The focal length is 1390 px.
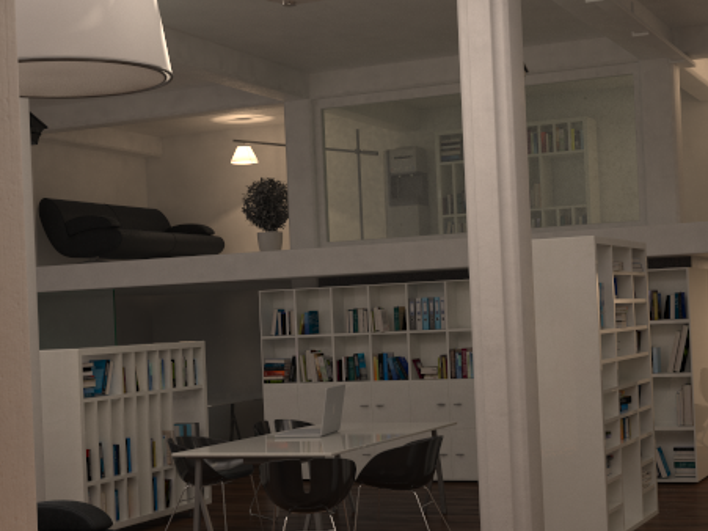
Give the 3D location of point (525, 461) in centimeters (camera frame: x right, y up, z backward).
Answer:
(131, -149, -1057)

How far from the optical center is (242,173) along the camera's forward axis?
23360 mm

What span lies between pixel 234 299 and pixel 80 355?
1011 centimetres

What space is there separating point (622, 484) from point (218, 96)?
8857 mm

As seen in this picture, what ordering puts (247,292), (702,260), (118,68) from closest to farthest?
(118,68) < (702,260) < (247,292)

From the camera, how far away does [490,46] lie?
10.7 metres

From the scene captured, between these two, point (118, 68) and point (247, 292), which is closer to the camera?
point (118, 68)

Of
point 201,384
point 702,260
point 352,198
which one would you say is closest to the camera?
point 201,384

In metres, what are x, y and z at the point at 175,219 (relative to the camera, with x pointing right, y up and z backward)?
(-3.06, 0.79, -23.89)

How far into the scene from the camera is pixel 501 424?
1057 centimetres

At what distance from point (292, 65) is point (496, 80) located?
7412mm

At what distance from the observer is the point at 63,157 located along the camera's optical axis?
22.0m

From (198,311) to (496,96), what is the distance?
538 inches

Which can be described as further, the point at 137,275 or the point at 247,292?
the point at 247,292

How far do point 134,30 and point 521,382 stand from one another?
411 centimetres

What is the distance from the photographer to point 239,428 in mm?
23309

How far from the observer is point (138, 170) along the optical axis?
2395 centimetres

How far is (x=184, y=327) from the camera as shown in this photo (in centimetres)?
2378

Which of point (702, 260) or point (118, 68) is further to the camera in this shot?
point (702, 260)

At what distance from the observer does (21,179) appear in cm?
515

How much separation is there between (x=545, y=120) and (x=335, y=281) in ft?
11.3

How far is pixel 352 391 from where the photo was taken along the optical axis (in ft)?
57.8

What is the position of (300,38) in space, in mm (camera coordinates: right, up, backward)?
(-615, 2610, -16138)
